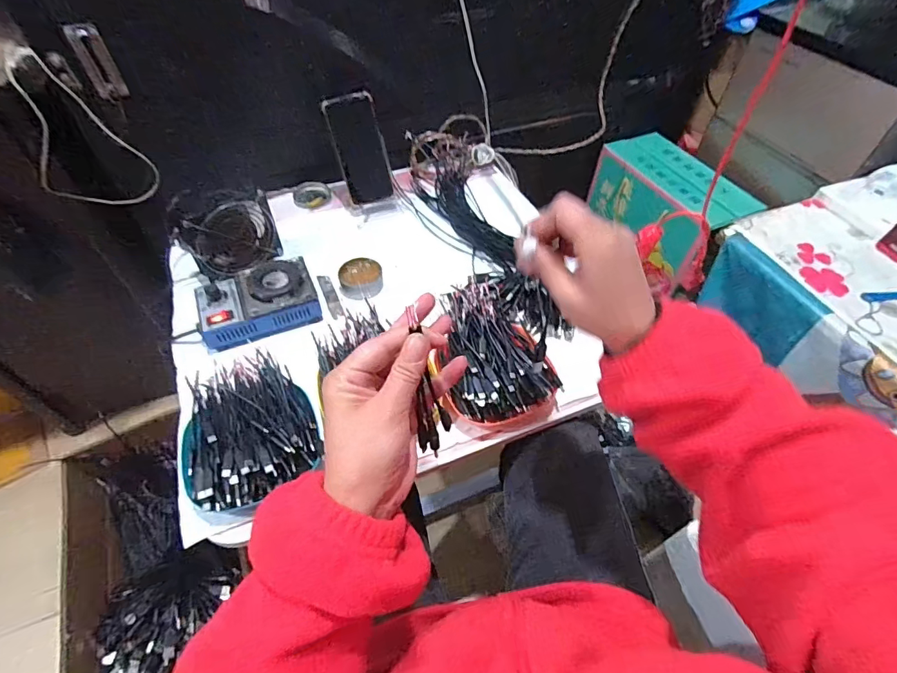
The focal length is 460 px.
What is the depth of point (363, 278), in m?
0.66
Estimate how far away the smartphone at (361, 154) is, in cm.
76.8
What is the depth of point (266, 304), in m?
0.59
